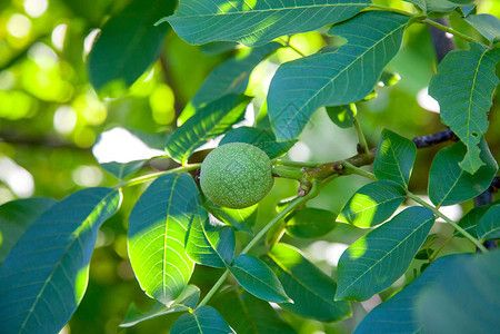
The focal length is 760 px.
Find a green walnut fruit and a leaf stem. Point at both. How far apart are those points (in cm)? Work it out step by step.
Green walnut fruit: pixel (236, 175), depth ~ 45.3 cm
Leaf stem: pixel (261, 235), depth ~ 45.6 cm
Offset in the image plane ~ 3.9 cm
Depth offset = 45.6 - 45.3 = 0.3 cm
Total distance = sqrt(offset in the image plane**2 + depth offset**2) = sqrt(3.9**2 + 0.3**2) = 3.9 cm
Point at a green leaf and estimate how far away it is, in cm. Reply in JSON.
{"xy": [335, 71], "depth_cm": 41.8}
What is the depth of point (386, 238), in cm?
42.4
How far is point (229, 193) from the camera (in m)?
0.453
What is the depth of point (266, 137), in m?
0.487
